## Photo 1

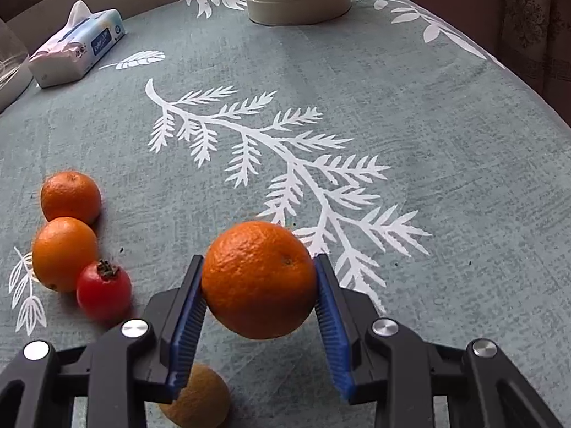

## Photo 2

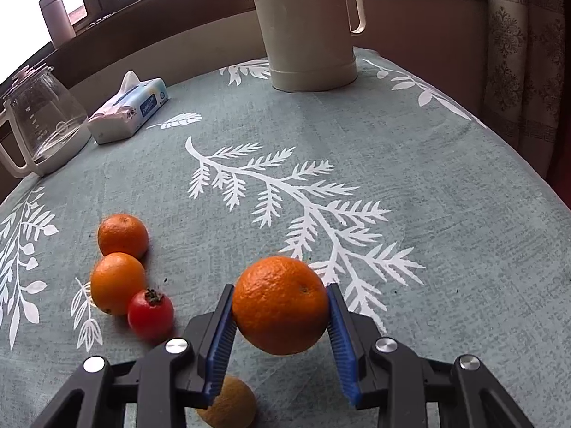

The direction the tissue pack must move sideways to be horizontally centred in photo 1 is right.
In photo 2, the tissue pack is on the left.
